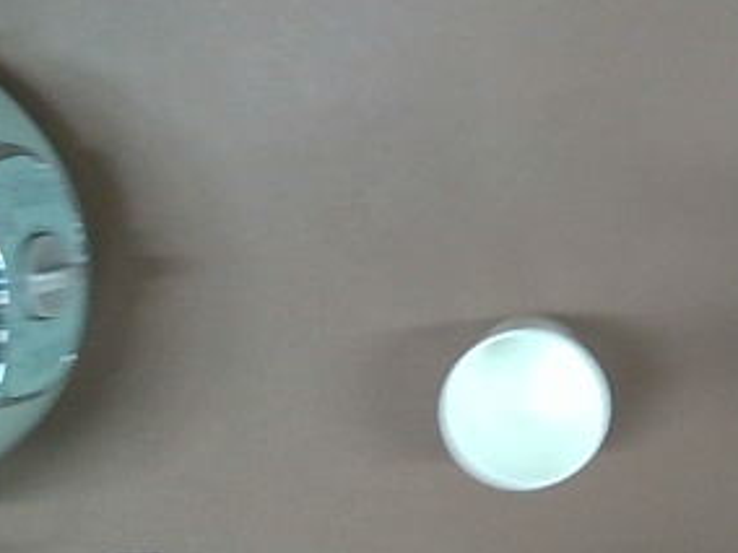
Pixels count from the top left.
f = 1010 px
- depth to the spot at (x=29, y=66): 56.9 cm
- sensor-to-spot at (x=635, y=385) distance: 54.4 cm
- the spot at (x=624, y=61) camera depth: 51.5 cm
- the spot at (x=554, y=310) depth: 54.5 cm
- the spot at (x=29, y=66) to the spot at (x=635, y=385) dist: 37.1 cm
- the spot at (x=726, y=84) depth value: 50.9 cm
